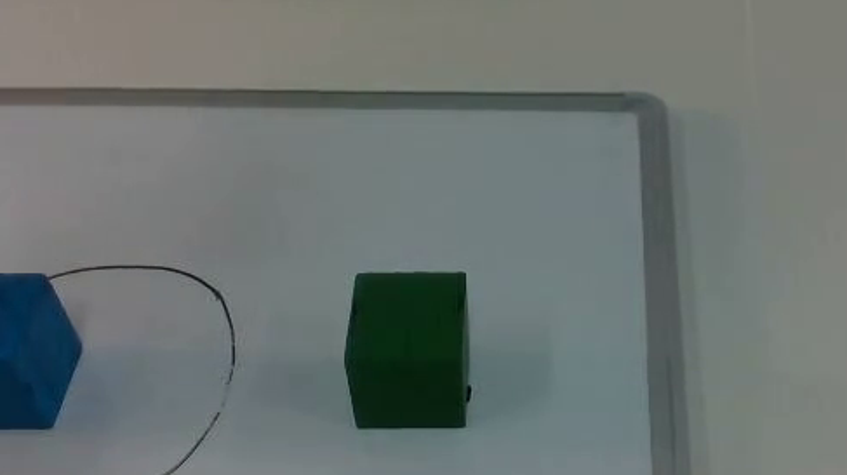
Test: the green cube @ 409,352 width greater than 100 mm? Write 1 for yes and 0 for no.

0

Estimate depth: the blue cube @ 7,374. Reply in plain English.

The z-distance from the camera to the blue cube @ 7,374 is 445 mm.

I need the actual distance from the green cube @ 409,352 to the blue cube @ 7,374, not the on-screen one. Reply in plain English.

The straight-line distance between the green cube @ 409,352 and the blue cube @ 7,374 is 167 mm.

